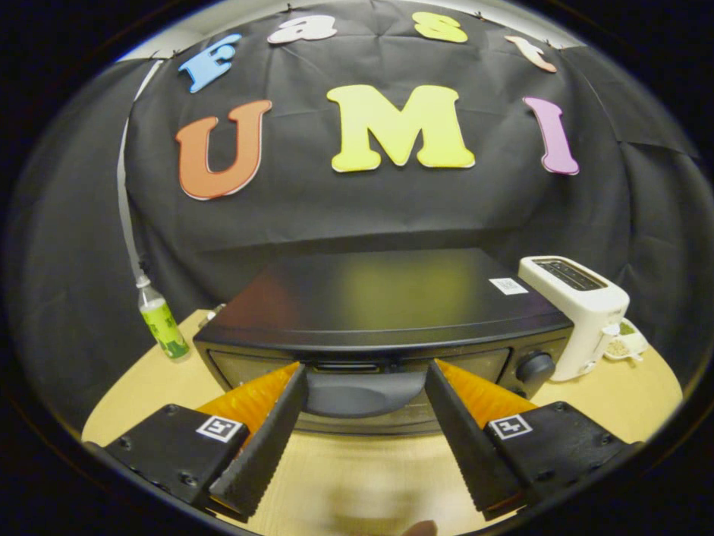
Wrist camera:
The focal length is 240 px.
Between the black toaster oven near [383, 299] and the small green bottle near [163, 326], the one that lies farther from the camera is the small green bottle.
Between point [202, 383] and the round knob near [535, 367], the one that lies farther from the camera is point [202, 383].
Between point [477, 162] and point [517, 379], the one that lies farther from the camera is point [477, 162].
